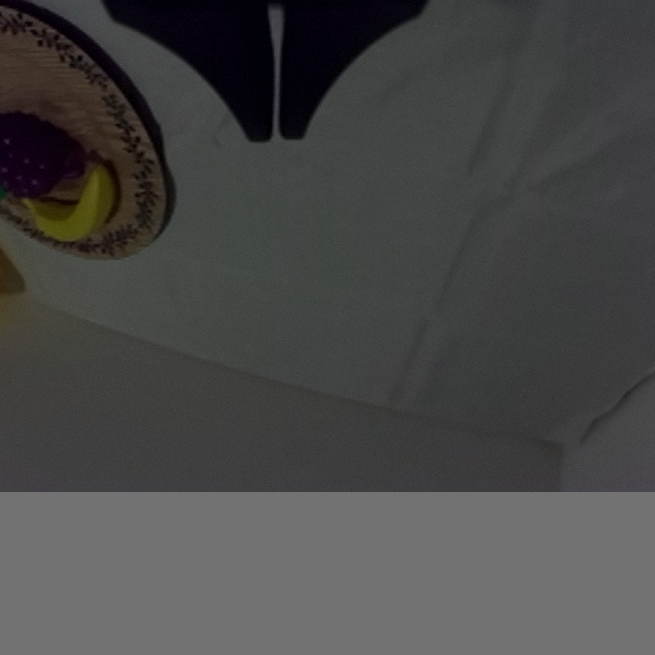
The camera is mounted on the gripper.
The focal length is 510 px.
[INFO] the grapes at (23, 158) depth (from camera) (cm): 35.6
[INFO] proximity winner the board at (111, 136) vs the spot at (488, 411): board at (111, 136)
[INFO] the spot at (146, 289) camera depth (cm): 57.4
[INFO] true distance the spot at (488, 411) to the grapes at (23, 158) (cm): 60.4
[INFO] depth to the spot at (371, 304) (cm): 49.6
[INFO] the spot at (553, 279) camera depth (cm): 41.1
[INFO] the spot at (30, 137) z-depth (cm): 35.9
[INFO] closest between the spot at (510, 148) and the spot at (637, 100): spot at (637, 100)
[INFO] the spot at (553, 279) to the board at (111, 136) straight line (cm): 39.1
